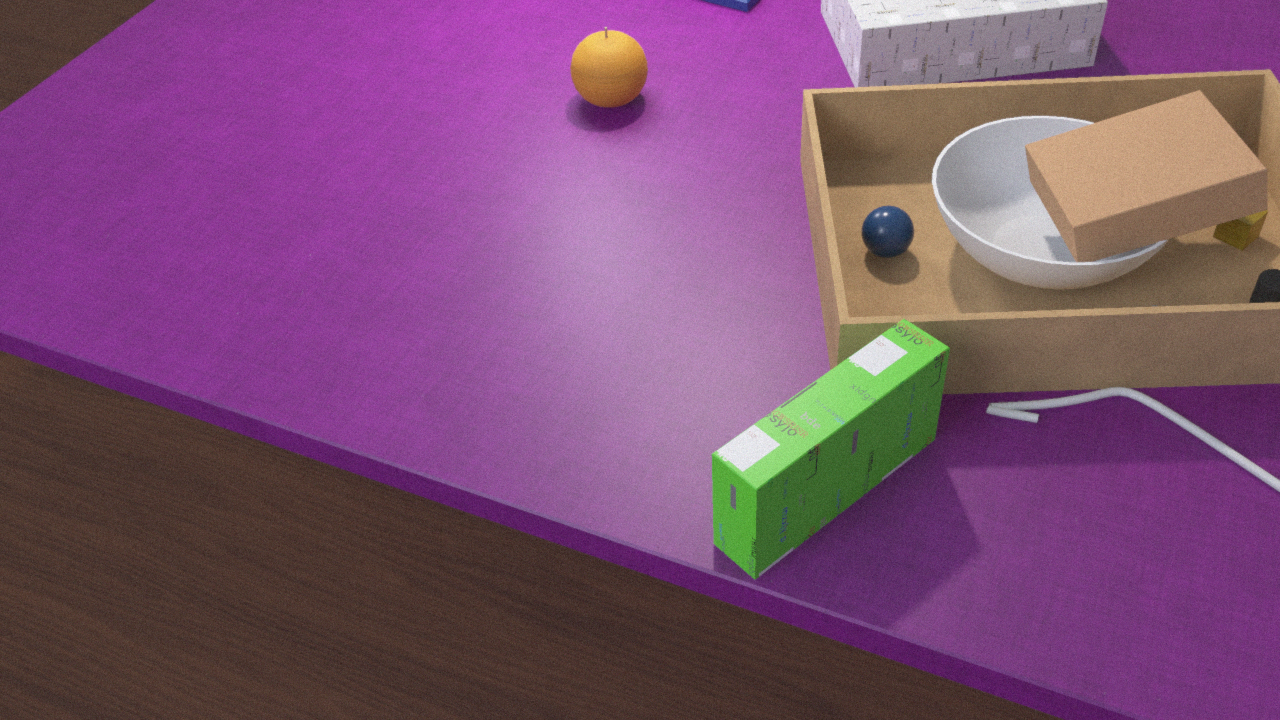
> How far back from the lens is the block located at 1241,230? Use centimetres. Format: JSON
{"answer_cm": 101.2}
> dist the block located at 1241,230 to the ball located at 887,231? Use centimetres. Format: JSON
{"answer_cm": 28.7}
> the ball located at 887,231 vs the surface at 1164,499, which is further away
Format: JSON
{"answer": "ball located at 887,231"}
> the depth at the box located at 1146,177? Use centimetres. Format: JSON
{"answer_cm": 93.5}
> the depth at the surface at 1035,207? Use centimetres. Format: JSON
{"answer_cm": 106.6}
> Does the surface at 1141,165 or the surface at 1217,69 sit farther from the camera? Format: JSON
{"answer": "surface at 1217,69"}
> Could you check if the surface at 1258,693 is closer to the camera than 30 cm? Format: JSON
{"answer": false}
